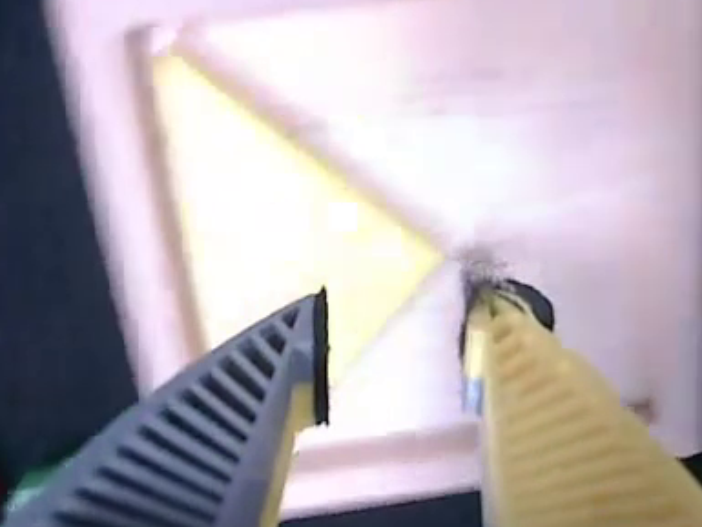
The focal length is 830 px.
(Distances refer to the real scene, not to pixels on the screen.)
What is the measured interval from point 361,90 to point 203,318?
0.188ft

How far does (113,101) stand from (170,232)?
2.8cm

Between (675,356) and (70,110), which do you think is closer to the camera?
(70,110)

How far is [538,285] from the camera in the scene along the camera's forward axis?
16.9 cm

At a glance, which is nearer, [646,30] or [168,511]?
[168,511]

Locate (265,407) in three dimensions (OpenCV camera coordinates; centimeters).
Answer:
(-1.1, 1.8, 10.4)

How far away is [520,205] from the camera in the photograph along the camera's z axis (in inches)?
6.36

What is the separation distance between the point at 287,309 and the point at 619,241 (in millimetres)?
77

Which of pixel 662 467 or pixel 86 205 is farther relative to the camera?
pixel 86 205

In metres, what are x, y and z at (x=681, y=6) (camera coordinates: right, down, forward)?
(0.059, -0.046, 0.144)

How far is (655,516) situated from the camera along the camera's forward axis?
0.282 feet

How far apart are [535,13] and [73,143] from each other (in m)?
0.09

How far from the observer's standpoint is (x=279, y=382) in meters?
0.11

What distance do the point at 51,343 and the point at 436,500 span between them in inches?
3.62

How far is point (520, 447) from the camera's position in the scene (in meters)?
0.10

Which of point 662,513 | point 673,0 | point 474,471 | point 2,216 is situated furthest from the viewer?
point 474,471

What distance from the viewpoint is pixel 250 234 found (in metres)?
0.16

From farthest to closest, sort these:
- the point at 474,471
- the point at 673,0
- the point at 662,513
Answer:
the point at 474,471 > the point at 673,0 > the point at 662,513

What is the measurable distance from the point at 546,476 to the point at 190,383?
0.04 m

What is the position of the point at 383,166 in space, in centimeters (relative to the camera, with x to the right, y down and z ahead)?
(0.6, -1.8, 15.7)

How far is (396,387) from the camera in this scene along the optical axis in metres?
0.18

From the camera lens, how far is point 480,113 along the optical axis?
0.502 feet

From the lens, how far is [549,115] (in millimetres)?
153
